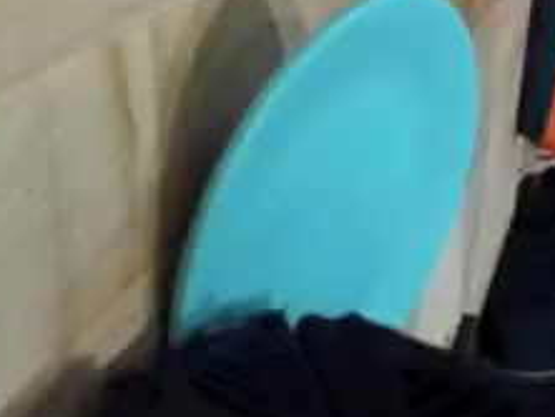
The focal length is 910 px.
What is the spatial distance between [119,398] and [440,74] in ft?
0.383

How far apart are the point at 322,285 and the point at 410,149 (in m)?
0.038

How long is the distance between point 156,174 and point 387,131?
0.216 ft

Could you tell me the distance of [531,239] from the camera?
5.605 feet

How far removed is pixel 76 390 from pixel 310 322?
0.170 feet

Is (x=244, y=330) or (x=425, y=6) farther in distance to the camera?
(x=425, y=6)

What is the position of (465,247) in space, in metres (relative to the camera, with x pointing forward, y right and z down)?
(0.716, 0.134, 0.030)

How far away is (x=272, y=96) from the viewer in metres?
0.189

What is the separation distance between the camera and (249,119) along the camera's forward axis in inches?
7.53

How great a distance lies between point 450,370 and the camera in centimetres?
17.3

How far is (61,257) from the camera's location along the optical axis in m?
0.142

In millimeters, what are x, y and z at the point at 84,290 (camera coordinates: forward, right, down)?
(151, -32, 14)

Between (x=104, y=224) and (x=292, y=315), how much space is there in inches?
2.71

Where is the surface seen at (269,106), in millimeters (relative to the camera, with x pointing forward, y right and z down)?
(190, -2, -20)

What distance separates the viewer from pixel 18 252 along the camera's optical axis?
0.129m

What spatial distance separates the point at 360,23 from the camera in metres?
0.192

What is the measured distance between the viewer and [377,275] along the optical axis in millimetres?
231

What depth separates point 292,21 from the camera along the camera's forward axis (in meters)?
0.242

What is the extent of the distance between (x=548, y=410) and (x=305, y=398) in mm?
41
